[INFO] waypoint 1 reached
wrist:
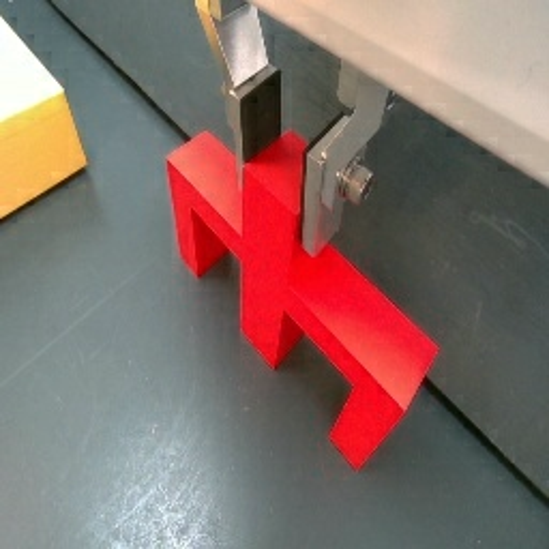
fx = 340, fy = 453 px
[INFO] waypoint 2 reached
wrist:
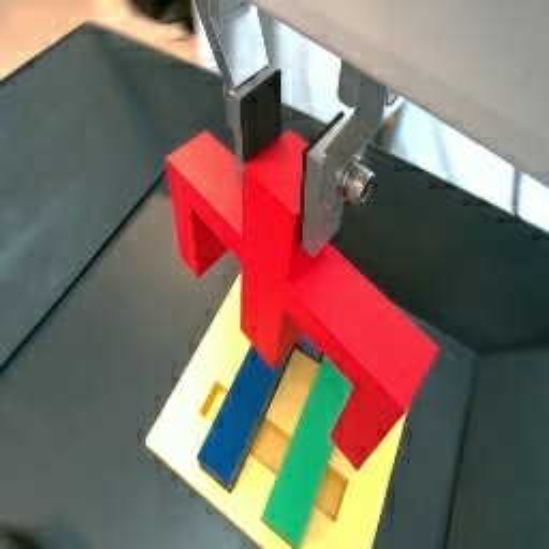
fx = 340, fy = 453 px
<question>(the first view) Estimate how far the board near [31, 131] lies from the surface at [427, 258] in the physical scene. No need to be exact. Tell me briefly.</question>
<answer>It's about 0.27 m.</answer>
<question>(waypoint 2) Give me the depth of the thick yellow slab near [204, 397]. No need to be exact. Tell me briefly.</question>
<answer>Roughly 0.36 m from the viewpoint.</answer>
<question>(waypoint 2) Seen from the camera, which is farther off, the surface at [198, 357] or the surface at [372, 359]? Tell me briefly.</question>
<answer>The surface at [198, 357] is the more distant one.</answer>
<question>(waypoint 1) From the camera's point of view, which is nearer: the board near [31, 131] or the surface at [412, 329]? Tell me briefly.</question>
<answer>The surface at [412, 329] is closer.</answer>
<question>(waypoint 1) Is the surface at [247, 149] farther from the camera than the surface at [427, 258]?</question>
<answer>nope</answer>
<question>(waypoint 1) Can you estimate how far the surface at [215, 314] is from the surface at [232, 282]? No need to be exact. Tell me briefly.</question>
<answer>It's about 0.02 m.</answer>
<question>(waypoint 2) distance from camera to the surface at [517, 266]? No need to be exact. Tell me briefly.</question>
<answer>Roughly 0.36 m.</answer>
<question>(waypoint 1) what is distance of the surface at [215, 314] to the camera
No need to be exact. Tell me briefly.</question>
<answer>That's 0.22 m.</answer>
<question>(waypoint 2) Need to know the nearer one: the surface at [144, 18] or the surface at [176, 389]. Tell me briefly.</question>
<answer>The surface at [176, 389] is closest.</answer>
